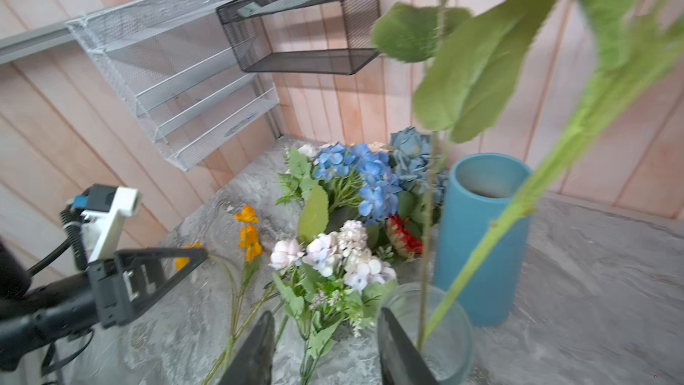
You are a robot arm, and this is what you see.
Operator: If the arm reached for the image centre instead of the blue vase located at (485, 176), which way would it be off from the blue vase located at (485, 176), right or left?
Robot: left
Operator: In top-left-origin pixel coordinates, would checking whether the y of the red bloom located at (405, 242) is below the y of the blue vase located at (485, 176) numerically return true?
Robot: no
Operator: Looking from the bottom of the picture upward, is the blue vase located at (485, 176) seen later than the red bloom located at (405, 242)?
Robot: yes
